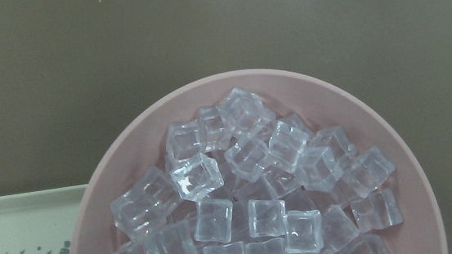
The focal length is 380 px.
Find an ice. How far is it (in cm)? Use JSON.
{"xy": [266, 213], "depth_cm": 23.9}
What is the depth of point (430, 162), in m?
0.333
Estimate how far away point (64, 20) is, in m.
0.335
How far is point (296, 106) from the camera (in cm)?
25.7
